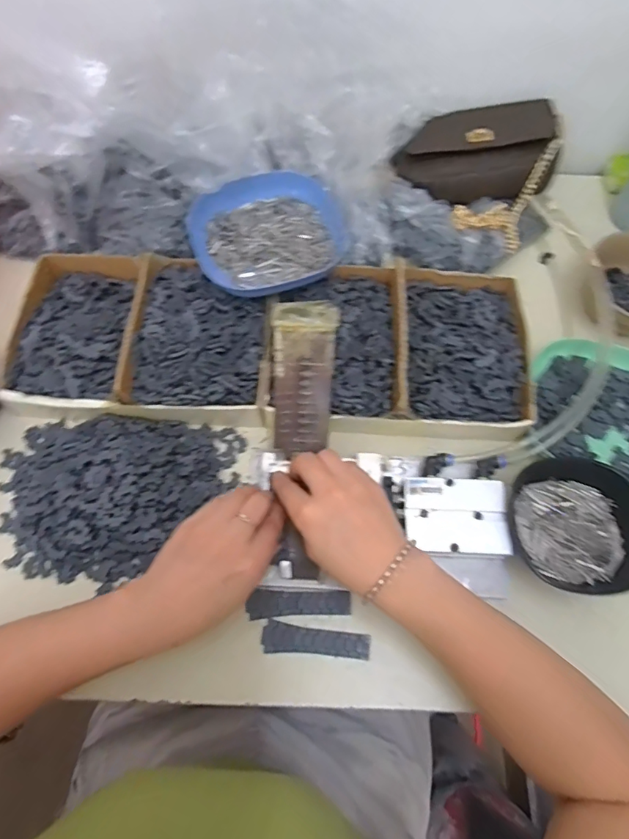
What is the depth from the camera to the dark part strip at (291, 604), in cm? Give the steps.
Edge pixels: (245, 605), (351, 599)
True span parallel to the image plane ≈ 8.7 cm
Span in pixels = √((351 − 245)² + (605 − 599)²) = 106 px
Focal length ≈ 490 px
Distance = focal length × true span ÷ span in pixels = 490 × 8.7 ÷ 106 = 40.2 cm
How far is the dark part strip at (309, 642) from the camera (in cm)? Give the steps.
Edge pixels: (261, 636), (370, 644)
True span parallel to the image plane ≈ 8.8 cm
Span in pixels = √((370 − 261)² + (644 − 636)²) = 109 px
Distance = focal length × true span ÷ span in pixels = 490 × 8.8 ÷ 109 = 39.6 cm
